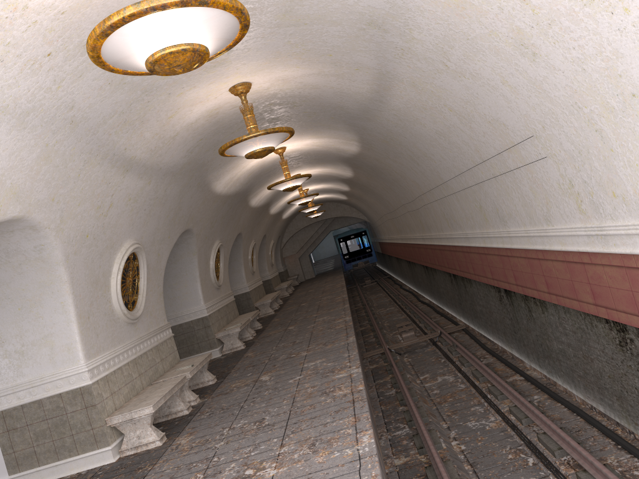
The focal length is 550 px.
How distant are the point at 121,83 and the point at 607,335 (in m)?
5.45

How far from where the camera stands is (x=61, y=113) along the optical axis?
4.97 meters

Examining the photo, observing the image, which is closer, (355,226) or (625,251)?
(625,251)

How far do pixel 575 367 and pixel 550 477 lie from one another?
171 cm

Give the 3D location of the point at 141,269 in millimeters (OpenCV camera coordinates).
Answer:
(-2812, 468, 8735)

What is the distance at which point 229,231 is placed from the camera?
608 inches

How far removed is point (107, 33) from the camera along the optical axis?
3.07 m

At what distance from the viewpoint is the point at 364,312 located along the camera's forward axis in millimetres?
20060

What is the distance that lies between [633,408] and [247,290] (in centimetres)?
1423

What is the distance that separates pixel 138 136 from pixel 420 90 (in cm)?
340

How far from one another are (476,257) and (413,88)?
413 cm

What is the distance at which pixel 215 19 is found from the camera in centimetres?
323

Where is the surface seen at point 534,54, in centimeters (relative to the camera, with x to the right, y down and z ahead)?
(162, -139, 417)

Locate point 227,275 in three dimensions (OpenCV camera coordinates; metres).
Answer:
(-2.62, 1.04, 15.77)

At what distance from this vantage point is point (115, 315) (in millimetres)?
7795

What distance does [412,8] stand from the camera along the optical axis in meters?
4.59

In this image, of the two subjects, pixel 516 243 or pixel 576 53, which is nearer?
pixel 576 53

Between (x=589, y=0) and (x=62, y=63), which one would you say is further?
(x=62, y=63)

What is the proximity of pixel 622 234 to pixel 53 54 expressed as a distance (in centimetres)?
471

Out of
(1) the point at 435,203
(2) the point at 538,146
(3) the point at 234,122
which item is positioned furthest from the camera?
(1) the point at 435,203

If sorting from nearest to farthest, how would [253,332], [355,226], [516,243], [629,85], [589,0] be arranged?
[589,0]
[629,85]
[516,243]
[253,332]
[355,226]

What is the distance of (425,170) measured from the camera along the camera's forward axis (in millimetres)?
10113

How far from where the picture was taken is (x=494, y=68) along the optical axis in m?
4.83
